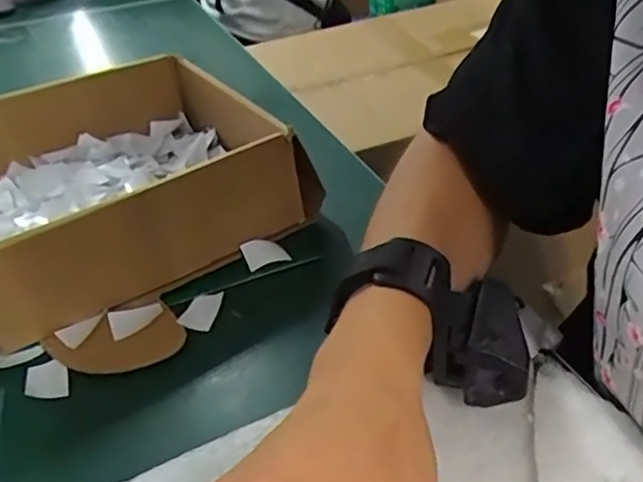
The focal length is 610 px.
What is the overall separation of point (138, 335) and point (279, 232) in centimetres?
11.5

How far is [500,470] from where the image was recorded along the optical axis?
0.840ft

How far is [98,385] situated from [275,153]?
169 mm

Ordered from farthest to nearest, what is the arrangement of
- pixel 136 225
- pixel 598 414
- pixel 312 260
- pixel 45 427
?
pixel 312 260 > pixel 136 225 > pixel 45 427 > pixel 598 414

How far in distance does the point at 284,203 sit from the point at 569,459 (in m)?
0.24

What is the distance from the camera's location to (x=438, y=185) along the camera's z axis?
0.33 metres

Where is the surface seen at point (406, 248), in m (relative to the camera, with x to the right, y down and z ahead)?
(0.040, 0.004, 0.282)

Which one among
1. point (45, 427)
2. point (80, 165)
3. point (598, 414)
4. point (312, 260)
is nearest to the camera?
point (598, 414)

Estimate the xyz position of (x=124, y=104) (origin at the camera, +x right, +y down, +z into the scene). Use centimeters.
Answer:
(-17.2, -12.1, 56.7)

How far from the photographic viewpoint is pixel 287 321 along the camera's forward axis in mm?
363

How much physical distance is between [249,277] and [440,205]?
0.14 metres

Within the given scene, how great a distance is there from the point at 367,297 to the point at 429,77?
718 mm

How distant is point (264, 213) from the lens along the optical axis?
411mm

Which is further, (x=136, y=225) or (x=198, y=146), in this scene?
(x=198, y=146)

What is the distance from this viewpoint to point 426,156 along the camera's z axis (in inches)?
14.32

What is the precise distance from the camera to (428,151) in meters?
0.36

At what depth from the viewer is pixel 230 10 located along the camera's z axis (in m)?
1.27

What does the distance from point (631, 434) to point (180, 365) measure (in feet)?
0.77

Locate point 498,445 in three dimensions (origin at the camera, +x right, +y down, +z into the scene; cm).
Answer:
(8.0, 9.3, 26.6)

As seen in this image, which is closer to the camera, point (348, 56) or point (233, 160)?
point (233, 160)

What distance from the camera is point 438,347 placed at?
0.27 meters

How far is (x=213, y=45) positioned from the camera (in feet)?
3.66

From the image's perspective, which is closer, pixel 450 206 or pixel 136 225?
pixel 450 206
